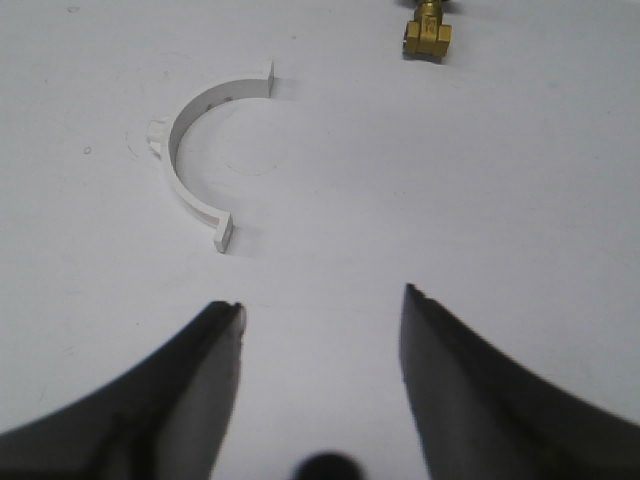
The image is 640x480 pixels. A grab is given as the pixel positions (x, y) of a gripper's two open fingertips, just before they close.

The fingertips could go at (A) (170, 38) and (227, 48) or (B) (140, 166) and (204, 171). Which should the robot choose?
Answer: B

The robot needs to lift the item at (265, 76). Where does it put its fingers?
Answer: [[134, 126], [197, 138]]

